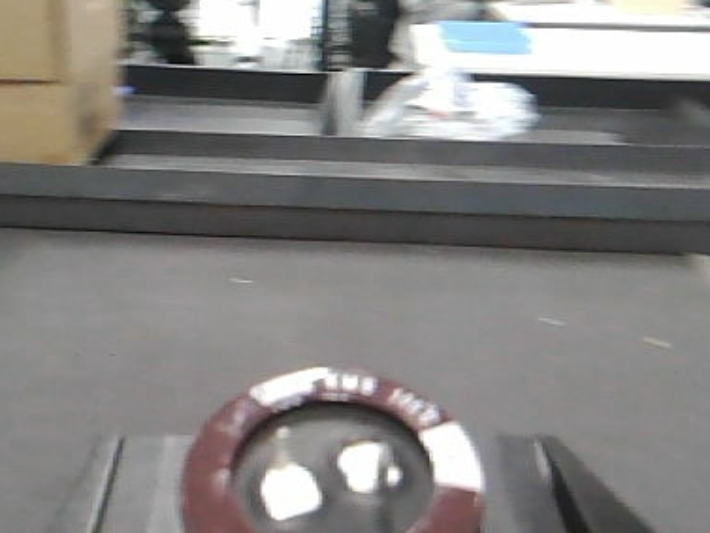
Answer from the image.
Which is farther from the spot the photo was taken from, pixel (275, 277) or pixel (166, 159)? Pixel (166, 159) is farther.
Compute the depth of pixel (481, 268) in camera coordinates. That's 100 cm.
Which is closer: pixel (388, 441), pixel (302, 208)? Looks like pixel (388, 441).
